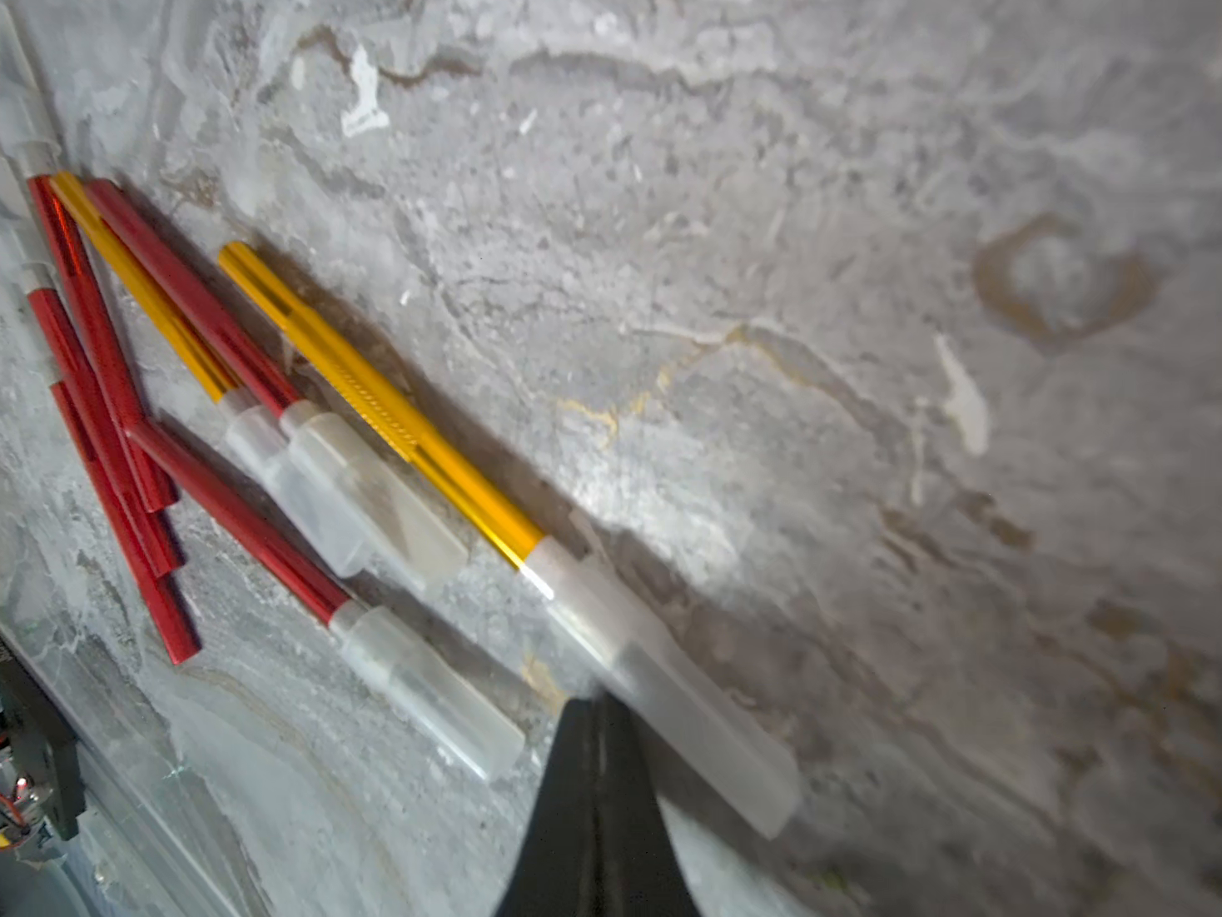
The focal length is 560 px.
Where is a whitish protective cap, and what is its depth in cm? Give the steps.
Position in the image: (649, 672)
Edges: (635, 711), (689, 658)
Span in pixels = sqrt((689 - 635)^2 + (711 - 658)^2) = 76 px
Physical span ≈ 1.1 cm
Distance from the camera = focal length * physical span / span in pixels = 560 * 1.1 / 76 = 8.1 cm
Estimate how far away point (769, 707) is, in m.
0.083
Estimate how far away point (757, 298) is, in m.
0.073
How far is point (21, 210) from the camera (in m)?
0.182
